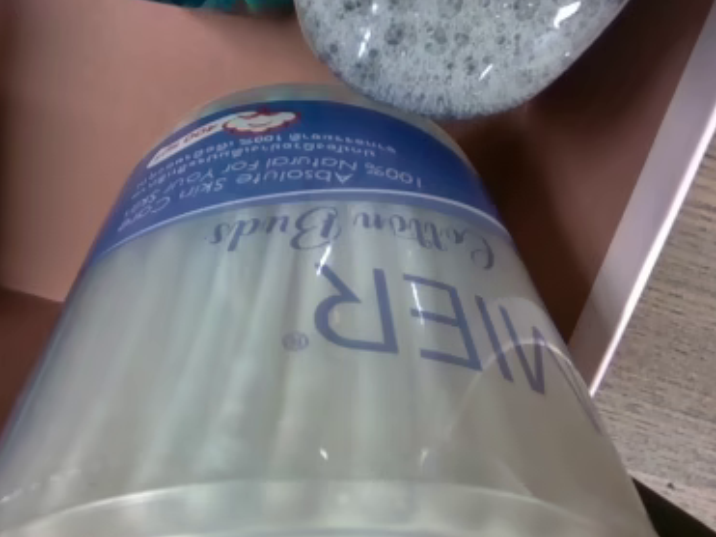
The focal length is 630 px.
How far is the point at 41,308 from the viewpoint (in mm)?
194

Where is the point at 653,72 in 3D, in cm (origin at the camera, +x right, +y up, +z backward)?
(4.7, 3.1, -10.0)

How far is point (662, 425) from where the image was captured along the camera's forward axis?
210 mm

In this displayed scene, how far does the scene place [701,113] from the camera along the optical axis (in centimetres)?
8.8

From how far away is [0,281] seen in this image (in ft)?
0.648

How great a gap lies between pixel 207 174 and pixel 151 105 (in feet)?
0.355

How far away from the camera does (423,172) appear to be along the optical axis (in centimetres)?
8.6

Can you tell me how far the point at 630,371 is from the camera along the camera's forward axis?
0.668 ft

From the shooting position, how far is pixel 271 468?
0.048 metres

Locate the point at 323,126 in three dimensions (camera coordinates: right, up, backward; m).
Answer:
(-0.005, 0.021, -0.091)

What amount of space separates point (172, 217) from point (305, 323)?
27 millimetres

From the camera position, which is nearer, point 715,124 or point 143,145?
point 715,124

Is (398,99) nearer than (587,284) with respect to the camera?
Yes

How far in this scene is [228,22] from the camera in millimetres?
168

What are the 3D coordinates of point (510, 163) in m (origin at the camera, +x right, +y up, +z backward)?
(0.042, 0.029, -0.175)

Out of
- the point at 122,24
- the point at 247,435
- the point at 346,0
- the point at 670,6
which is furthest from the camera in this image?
the point at 122,24

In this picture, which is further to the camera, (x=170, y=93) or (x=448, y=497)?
(x=170, y=93)

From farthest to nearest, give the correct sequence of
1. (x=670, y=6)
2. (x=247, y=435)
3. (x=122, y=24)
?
1. (x=122, y=24)
2. (x=670, y=6)
3. (x=247, y=435)

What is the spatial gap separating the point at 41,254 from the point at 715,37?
18.7cm

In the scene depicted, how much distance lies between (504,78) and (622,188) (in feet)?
0.123

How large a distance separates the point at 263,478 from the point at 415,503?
12mm

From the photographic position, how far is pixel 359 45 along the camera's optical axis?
74mm

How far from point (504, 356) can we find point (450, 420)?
0.013 metres
